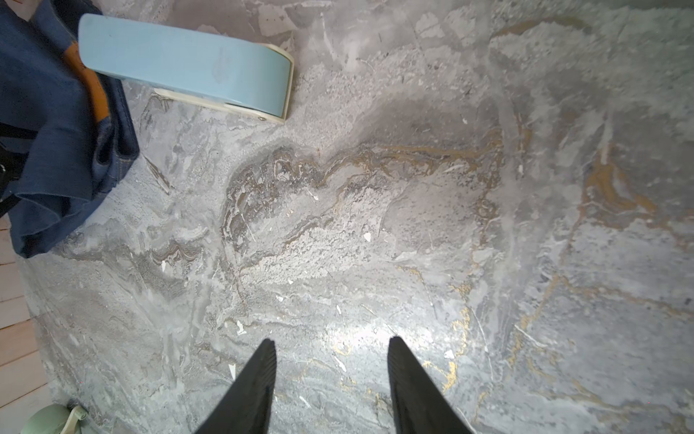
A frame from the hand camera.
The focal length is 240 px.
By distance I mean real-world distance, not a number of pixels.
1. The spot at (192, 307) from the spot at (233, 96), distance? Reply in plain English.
The 3D distance between the spot at (192, 307) and the spot at (233, 96) comes to 218 mm.
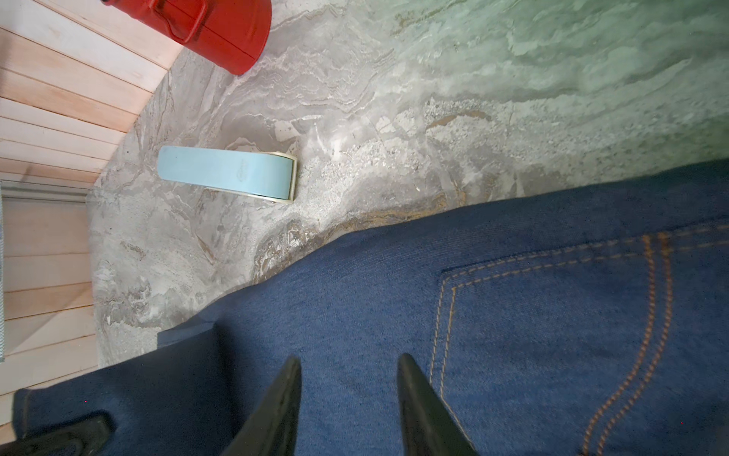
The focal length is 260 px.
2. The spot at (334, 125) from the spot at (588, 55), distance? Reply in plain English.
The 3D distance between the spot at (334, 125) and the spot at (588, 55) comes to 169 mm.
